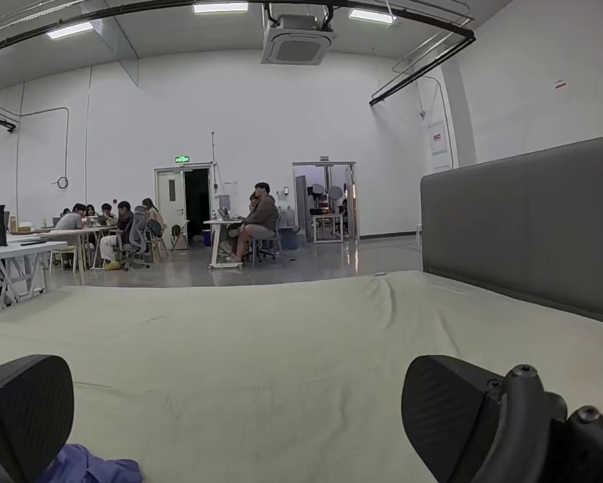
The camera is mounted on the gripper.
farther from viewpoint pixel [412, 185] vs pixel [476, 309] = pixel [412, 185]
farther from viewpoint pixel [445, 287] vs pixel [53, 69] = pixel [53, 69]
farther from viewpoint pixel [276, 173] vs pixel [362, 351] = pixel [276, 173]
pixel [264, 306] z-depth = 1086mm
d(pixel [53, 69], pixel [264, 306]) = 9185mm
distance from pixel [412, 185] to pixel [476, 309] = 7812mm
